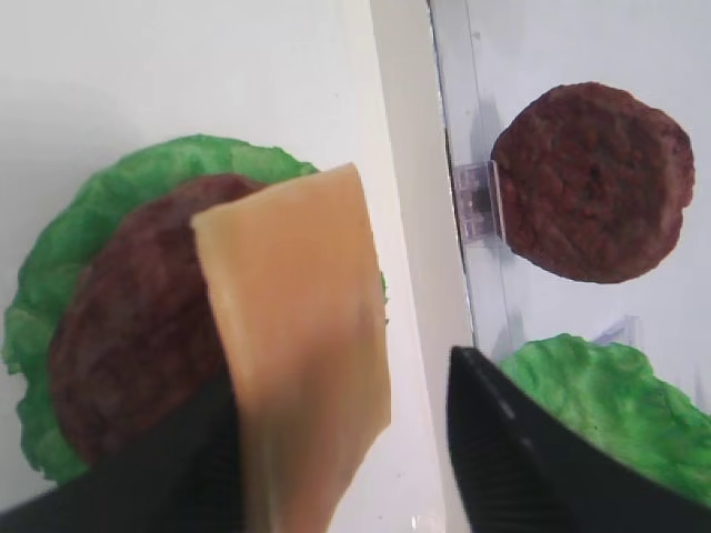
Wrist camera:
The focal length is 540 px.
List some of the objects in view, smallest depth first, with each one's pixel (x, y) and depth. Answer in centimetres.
1. brown burger patty: [137, 335], 12.6 cm
2. green lettuce leaf: [48, 278], 13.1 cm
3. brown burger patty: [597, 181], 21.4 cm
4. green lettuce leaf: [611, 396], 24.5 cm
5. clear plastic clip: [476, 191], 24.9 cm

